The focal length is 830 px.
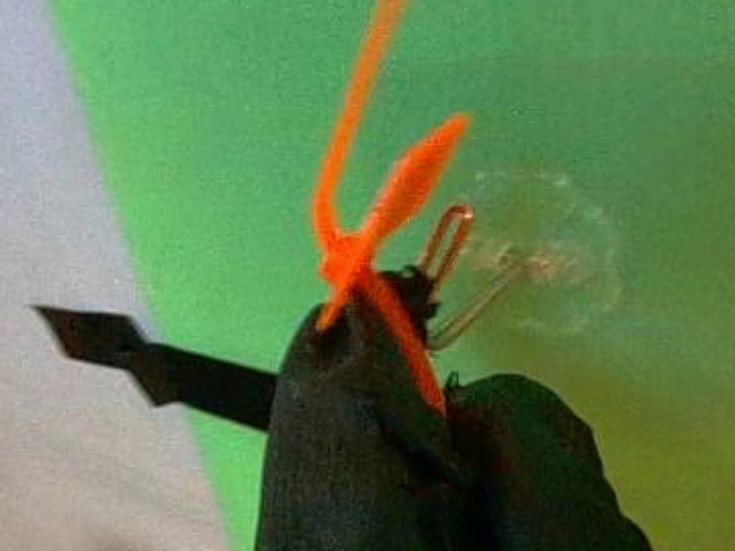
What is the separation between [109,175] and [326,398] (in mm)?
119

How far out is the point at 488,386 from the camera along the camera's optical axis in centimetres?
8.8

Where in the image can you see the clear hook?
[539, 257]

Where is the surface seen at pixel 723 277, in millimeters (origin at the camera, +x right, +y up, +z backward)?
(44, 0, -101)

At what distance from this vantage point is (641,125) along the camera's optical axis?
0.322 feet

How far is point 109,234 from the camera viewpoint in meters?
0.19

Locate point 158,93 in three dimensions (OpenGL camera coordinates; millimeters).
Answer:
(-37, 32, -151)

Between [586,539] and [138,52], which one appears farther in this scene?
[138,52]

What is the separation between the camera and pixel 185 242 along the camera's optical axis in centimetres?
16.8

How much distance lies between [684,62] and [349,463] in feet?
0.19

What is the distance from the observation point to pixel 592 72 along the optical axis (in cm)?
9.9

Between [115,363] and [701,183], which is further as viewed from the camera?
[115,363]

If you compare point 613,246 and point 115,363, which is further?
point 115,363

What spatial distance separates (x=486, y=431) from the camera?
0.08 m

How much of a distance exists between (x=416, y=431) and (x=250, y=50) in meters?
0.08

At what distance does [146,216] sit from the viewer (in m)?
0.17

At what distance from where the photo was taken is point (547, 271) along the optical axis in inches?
4.49
